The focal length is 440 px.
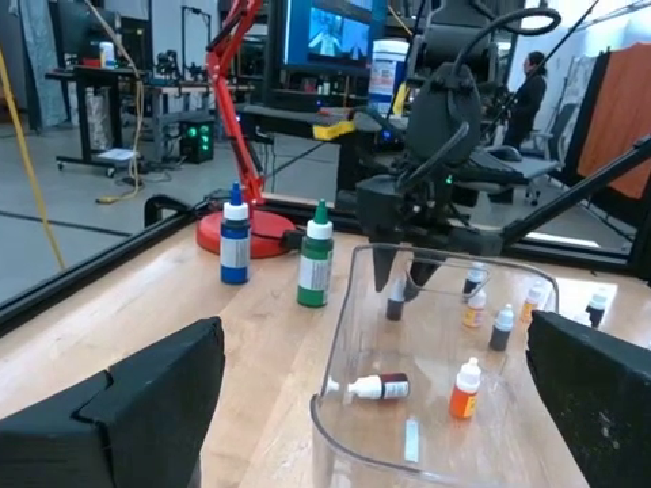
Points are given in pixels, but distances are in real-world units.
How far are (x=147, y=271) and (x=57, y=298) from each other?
10.0 cm

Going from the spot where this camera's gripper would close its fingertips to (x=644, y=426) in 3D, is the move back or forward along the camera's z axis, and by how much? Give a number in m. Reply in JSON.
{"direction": "back", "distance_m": 0.040}

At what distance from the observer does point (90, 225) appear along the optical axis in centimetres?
252.2

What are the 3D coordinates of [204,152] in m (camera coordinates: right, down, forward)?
(-1.089, -0.823, 3.966)

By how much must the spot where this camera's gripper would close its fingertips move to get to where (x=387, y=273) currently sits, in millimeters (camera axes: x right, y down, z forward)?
(44, 6, 284)

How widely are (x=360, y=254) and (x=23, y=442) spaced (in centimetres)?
34.8

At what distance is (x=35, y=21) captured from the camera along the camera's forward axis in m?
3.688

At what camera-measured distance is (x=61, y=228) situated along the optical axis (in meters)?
2.456

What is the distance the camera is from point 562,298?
558 millimetres

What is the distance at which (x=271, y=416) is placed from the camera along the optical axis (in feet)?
1.066

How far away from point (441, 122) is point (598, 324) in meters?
0.329

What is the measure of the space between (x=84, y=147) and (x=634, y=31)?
4.294 m

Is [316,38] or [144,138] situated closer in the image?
[316,38]

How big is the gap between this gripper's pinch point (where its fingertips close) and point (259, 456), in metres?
0.227

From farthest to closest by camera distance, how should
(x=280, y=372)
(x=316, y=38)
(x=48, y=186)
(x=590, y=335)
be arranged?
(x=48, y=186) > (x=316, y=38) > (x=280, y=372) > (x=590, y=335)

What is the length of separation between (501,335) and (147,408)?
0.381m

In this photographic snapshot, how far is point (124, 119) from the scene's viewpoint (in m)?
3.597

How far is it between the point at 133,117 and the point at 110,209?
1.185 meters

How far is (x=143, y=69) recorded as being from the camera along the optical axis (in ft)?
11.337

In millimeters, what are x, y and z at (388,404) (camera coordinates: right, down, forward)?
(50, 128, 348)

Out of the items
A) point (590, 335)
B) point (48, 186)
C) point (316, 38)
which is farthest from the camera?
point (48, 186)

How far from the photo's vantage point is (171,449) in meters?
0.079

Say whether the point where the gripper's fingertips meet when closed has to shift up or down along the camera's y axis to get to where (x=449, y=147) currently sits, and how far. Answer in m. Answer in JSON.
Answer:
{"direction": "up", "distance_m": 0.099}

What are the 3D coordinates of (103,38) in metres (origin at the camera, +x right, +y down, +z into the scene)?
(-1.744, -1.617, 3.466)

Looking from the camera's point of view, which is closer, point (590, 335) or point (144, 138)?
point (590, 335)

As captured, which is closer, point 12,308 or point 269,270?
point 12,308

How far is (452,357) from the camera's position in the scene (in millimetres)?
401
